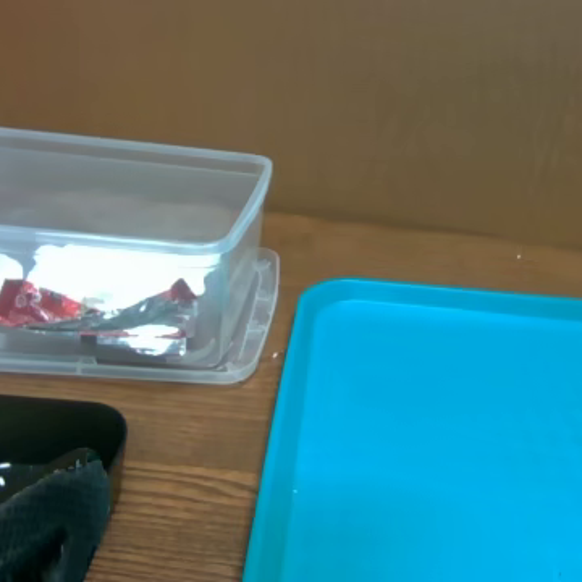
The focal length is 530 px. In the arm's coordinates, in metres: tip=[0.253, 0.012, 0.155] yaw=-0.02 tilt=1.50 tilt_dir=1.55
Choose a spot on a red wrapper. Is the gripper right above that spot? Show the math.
Red wrapper: pixel (28, 303)
Where the gripper would land: below the picture
Gap right in the picture ~ -0.195 m
Gap up in the picture ~ 0.210 m
Picture right, in the arm's axes = (cos(yaw), sin(yaw)) = (cos(-0.02), sin(-0.02)) = (1.000, -0.020)
Picture up, in the arm's axes = (-sin(yaw), cos(yaw)) = (0.020, 1.000)
Move = gap right * picture right + gap up * picture up = -0.195 * (1.000, -0.020) + 0.210 * (0.020, 1.000) = (-0.191, 0.214) m
Target = tip + move = (0.253, 0.012) + (-0.191, 0.214) = (0.062, 0.226) m
Distance to move = sqrt((-0.191)**2 + 0.214**2) = 0.287 m
Lined up (within 0.02 m)? 0.287 >= 0.02, so no
